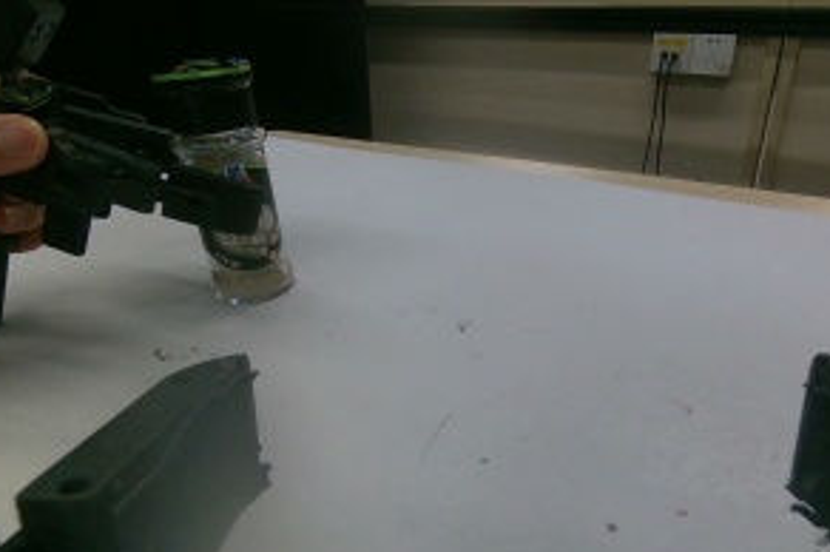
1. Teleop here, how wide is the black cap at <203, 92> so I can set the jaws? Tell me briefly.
Probably around 3.5 cm.
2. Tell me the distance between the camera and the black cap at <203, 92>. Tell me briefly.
Depth: 25.8 cm.
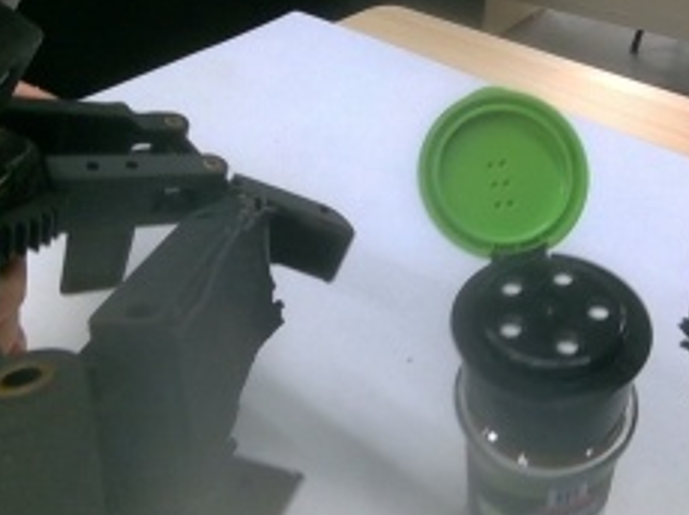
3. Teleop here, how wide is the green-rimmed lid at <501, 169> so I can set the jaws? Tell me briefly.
Probably around 4.0 cm.
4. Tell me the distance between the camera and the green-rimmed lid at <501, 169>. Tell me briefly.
Depth: 15.9 cm.
